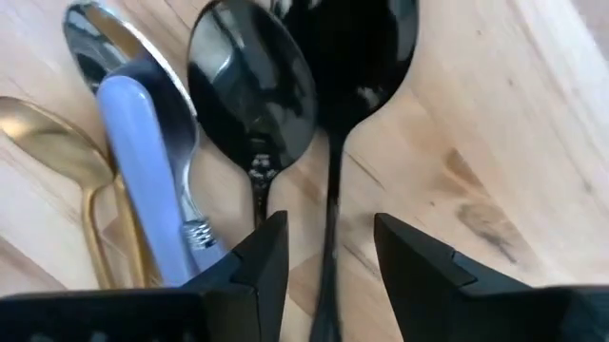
1. If fog creeps into the image from the bottom edge, which of the gold spoon at <48, 142> or the silver spoon at <90, 38> is swallowed first?
1: the silver spoon 2: the gold spoon
2
2. Which side of the image centre has room free of the silver spoon at <90, 38>, right or left?
1: left 2: right
2
3. If you convert top-origin pixel y to y-up coordinates using y' = height - y, which has the larger y', the gold spoon at <48, 142> or the silver spoon at <90, 38>?
1: the silver spoon 2: the gold spoon
1
